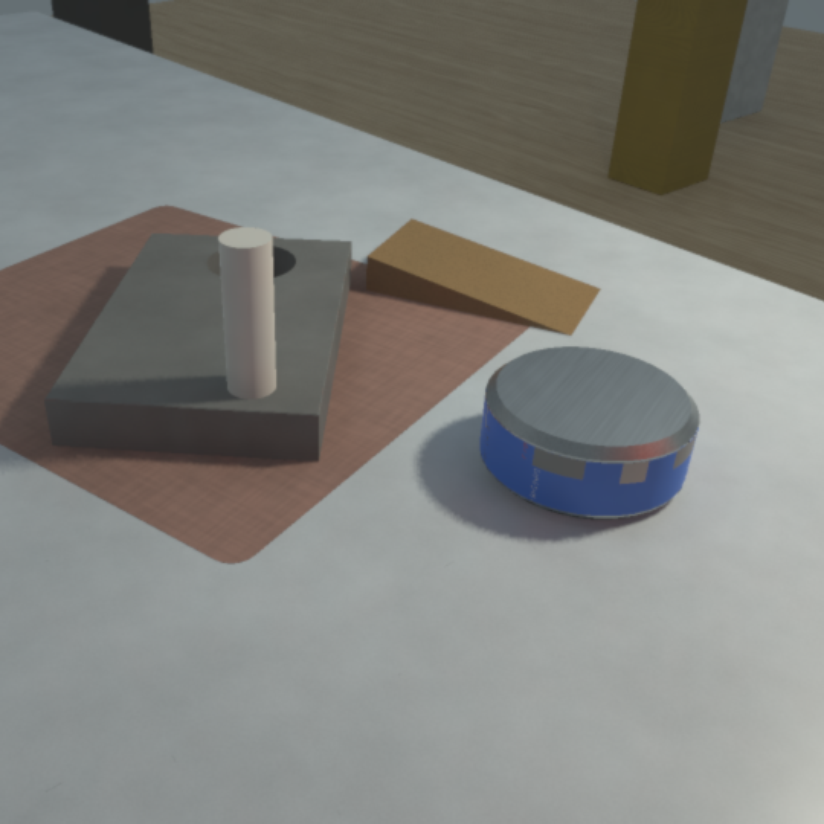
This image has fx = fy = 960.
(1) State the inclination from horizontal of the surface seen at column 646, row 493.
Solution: ~90 degrees.
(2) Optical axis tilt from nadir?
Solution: ~57 degrees.
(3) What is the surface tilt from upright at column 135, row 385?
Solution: ~90 degrees.
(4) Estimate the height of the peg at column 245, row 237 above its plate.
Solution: ~0.068 m.
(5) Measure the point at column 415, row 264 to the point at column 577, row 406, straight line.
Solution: ~0.185 m.
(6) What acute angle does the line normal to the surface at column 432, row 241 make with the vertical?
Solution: ~10 degrees.
